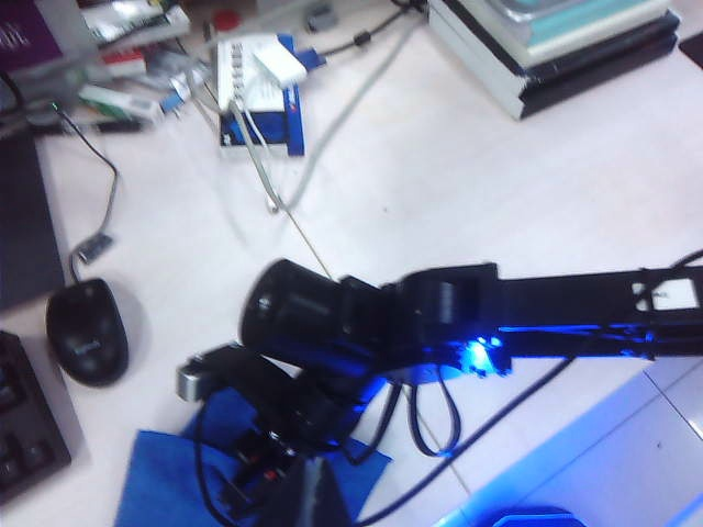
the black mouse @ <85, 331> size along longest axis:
104 mm
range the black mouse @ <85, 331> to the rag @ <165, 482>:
154 mm
